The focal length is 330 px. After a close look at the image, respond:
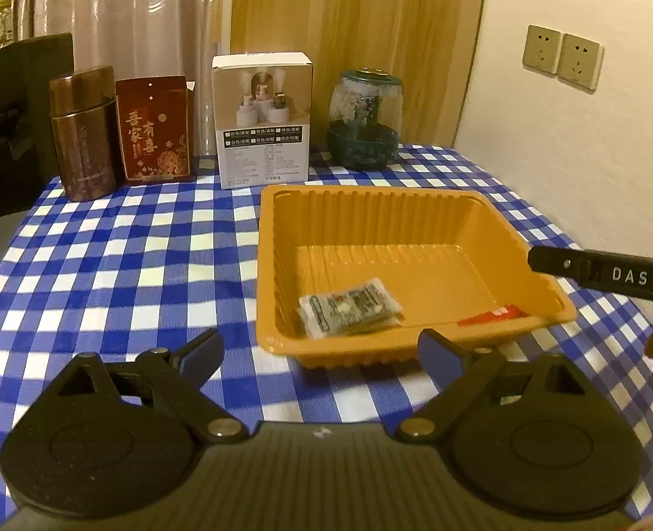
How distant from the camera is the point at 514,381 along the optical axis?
80 mm

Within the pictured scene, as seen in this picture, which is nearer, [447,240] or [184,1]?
[447,240]

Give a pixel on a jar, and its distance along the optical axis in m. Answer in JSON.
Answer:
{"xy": [365, 119], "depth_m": 0.472}

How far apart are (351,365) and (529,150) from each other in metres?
0.53

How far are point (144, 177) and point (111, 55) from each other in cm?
102.5

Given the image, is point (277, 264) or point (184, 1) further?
point (184, 1)

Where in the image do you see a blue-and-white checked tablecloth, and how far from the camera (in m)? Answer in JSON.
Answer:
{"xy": [109, 256], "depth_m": 0.318}

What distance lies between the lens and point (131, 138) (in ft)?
1.28

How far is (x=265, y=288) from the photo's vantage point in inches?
8.93

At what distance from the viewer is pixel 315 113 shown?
55.2cm

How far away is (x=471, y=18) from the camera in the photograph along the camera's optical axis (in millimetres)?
498

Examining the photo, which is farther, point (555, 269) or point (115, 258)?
point (115, 258)

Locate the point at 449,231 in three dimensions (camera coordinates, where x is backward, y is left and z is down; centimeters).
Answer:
(-38.8, -15.4, -4.2)

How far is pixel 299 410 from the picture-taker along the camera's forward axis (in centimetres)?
22.6

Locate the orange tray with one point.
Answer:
[546, 313]

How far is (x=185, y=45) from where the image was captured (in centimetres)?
99.6

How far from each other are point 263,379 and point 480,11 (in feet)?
2.53

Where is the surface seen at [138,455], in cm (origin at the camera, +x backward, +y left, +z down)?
(-4.7, 3.5, 3.6)

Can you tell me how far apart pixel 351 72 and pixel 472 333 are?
438 millimetres

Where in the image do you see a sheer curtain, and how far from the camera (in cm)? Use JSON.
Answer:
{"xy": [144, 21], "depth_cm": 87.6}

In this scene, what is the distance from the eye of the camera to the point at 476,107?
0.61 meters
